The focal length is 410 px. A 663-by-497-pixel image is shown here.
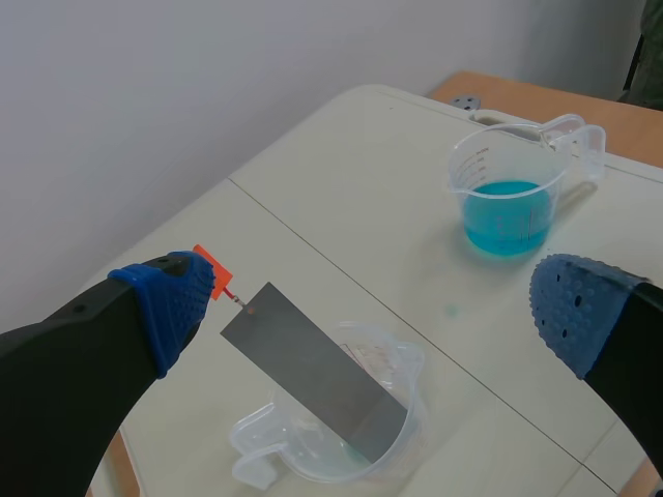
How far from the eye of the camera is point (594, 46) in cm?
133.9

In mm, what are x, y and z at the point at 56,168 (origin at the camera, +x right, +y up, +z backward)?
(-404, 128, -584)

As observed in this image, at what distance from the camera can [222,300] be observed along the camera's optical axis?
1.456 ft

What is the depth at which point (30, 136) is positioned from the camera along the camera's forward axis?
550 mm

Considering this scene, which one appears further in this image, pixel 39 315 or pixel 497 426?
pixel 39 315

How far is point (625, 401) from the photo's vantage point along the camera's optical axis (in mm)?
82

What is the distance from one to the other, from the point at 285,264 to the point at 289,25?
0.48 meters

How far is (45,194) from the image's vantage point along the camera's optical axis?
23.27 inches

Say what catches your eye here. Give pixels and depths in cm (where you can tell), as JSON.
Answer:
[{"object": "blue beaker", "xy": [508, 202]}, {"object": "plate", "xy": [312, 364], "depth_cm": 27.1}]

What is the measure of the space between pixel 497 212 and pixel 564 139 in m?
0.08

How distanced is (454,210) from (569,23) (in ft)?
3.79

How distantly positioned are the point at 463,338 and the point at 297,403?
145mm

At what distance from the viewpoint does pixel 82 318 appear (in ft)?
0.24

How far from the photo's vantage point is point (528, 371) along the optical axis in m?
0.30

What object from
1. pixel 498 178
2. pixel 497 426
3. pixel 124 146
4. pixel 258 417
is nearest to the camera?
pixel 258 417

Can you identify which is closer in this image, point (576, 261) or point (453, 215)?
point (576, 261)

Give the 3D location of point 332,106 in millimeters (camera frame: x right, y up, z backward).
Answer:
(-5, 237, -640)

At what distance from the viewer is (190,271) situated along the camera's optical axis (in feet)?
0.33
